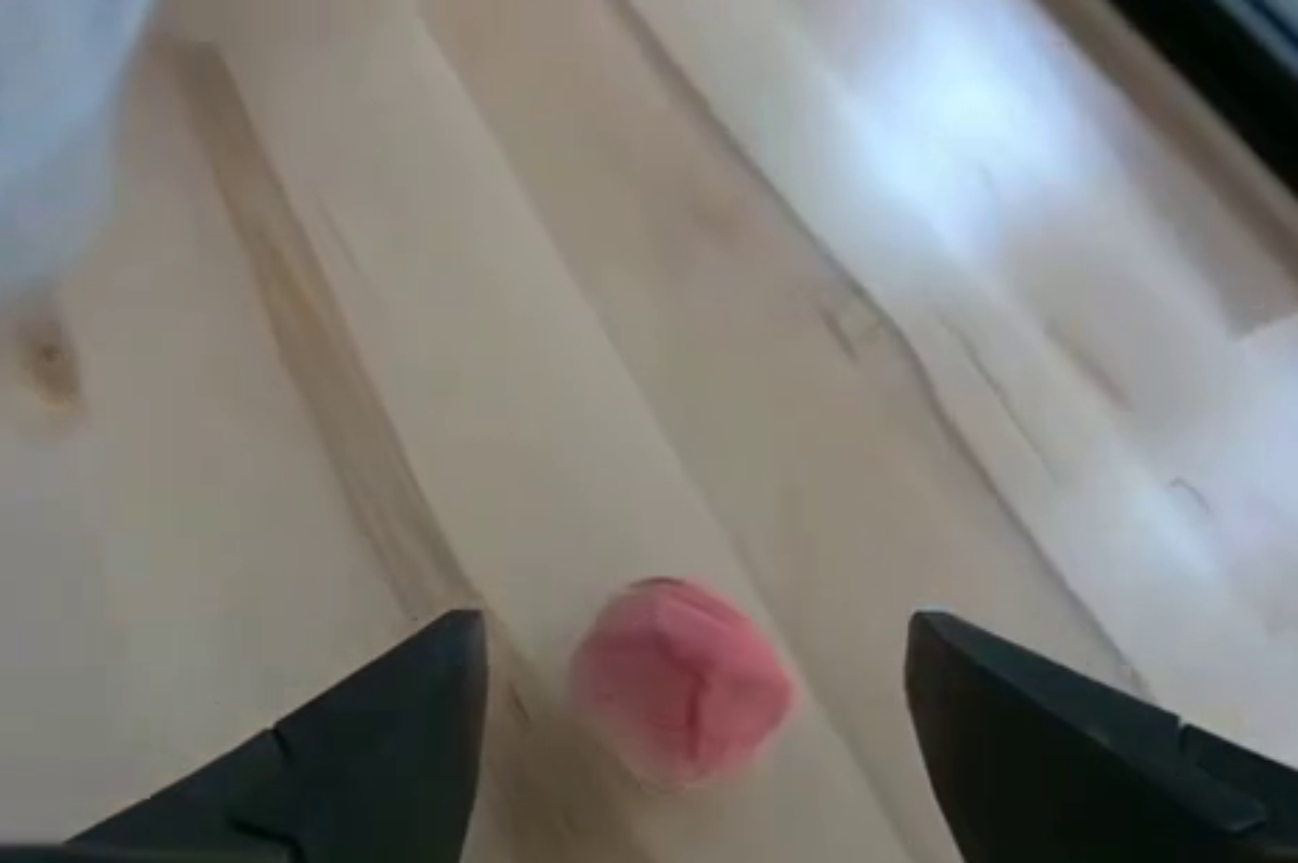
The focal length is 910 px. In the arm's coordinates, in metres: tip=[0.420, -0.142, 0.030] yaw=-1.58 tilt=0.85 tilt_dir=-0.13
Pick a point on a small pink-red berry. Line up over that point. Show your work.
Small pink-red berry: pixel (683, 683)
Going straight down, the gripper lands at: (704, 677)
Gap right in the picture ~ -0.003 m
Gap up in the picture ~ -0.001 m
Picture right, in the arm's axes = (cos(yaw), sin(yaw)) = (cos(-1.58), sin(-1.58)) = (-0.009, -1.000)
Picture up, in the arm's axes = (-sin(yaw), cos(yaw)) = (1.000, -0.009)
Move = gap right * picture right + gap up * picture up = -0.003 * (-0.009, -1.000) + (-0.001) * (1.000, -0.009) = (-0.001, 0.003) m
Goal = tip + move = (0.420, -0.142) + (-0.001, 0.003) = (0.419, -0.139) m
Length of the move = sqrt((-0.001)**2 + 0.003**2) = 0.003 m
Lined up before moving (within 0.02 m)? 0.003 < 0.02, so yes
